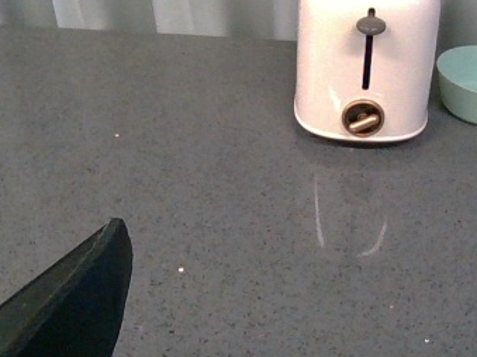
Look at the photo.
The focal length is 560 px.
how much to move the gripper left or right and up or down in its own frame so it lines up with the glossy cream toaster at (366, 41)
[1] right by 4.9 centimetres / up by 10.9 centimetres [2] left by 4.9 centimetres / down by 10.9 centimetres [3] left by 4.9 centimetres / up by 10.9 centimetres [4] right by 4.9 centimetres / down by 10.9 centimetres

[4] right by 4.9 centimetres / down by 10.9 centimetres

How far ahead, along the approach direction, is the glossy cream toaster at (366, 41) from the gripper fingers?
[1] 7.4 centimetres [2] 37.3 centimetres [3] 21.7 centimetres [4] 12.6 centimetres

[2] 37.3 centimetres

